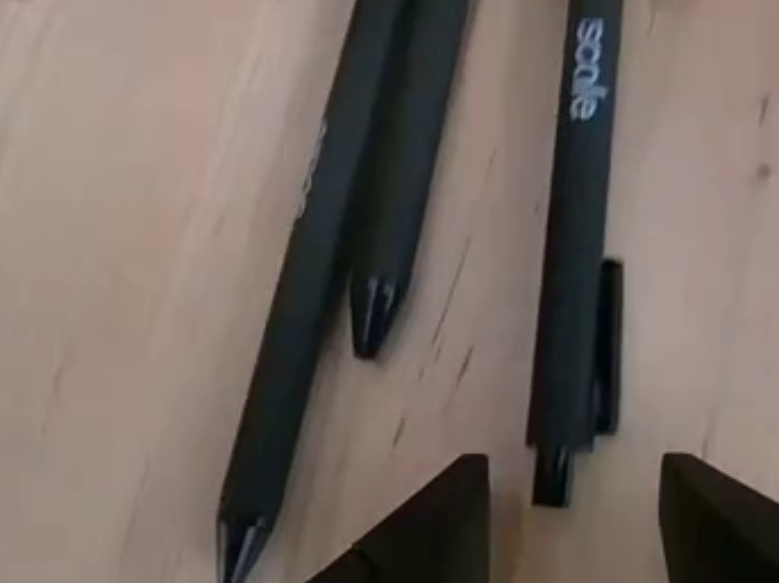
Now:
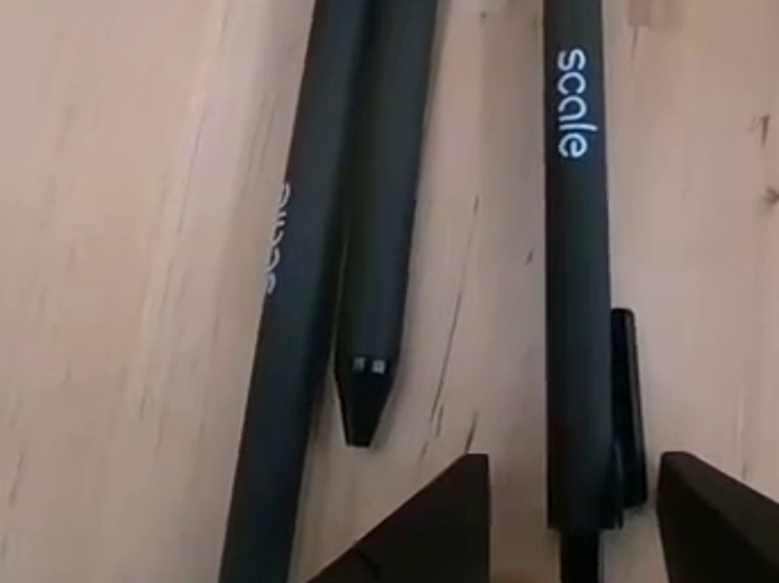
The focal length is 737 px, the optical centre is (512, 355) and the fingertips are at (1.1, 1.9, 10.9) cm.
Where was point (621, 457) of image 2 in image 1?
[598, 391]
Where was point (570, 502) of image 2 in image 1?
[548, 426]
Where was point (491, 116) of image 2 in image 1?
[516, 82]
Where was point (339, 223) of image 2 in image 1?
[368, 155]
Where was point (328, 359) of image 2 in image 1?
[345, 278]
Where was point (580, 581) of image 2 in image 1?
[549, 495]
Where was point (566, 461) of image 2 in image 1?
[548, 390]
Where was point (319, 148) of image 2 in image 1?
[358, 84]
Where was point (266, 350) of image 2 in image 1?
[291, 266]
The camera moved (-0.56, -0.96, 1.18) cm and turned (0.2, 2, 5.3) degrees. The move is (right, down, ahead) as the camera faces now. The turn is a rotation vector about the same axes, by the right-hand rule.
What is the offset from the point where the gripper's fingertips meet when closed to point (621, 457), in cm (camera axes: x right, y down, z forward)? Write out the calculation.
Same point in image 1: (598, 391)
Lens distortion: small
Corrected for the turn = (598, 391) rotated by (-0.2, -2, -5.3) degrees = (575, 387)
Disparity in y = 387 - 457 = -70 px
Pixels from centre = 387 - 355 = 32 px
Depth = (focal length * move down - pixels from centre * move ahead) / disparity = (737 * (-0.96) - 32 * 1.18) / (-70) = (-707.52 - 37.76) / (-70) = -745.28 / (-70) = 10.6 cm
Right of the camera = (x - centre x) * depth / focal length = (621 - 512) * 10.6 / 737 = 1.6 cm
Down from the camera = (y - centre y) * depth / focal length = (457 - 355) * 10.6 / 737 = 1.5 cm
Offset = (right, down, depth) - fingertips = (1.6, 1.5, 10.6) - (1.1, 1.9, 10.9) = (0.5, -0.4, -0.3) cm
Would the fingertips close on that exact spot? yes
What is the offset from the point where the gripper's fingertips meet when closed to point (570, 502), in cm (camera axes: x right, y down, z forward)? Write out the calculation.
Same point in image 1: (548, 426)
Lens distortion: small
Corrected for the turn = (548, 426) rotated by (-0.2, -2, -5.3) degrees = (529, 426)
Disparity in y = 426 - 502 = -76 px
Pixels from centre = 426 - 355 = 71 px
Depth = (focal length * move down - pixels from centre * move ahead) / disparity = (737 * (-0.96) - 71 * 1.18) / (-76) = (-707.52 - 83.78) / (-76) = -791.3 / (-76) = 10.4 cm
Right of the camera = (x - centre x) * depth / focal length = (570 - 512) * 10.4 / 737 = 0.8 cm
Down from the camera = (y - centre y) * depth / focal length = (502 - 355) * 10.4 / 737 = 2.1 cm
Offset = (right, down, depth) - fingertips = (0.8, 2.1, 10.4) - (1.1, 1.9, 10.9) = (-0.3, 0.2, -0.5) cm
Would the fingertips close on that exact spot? yes
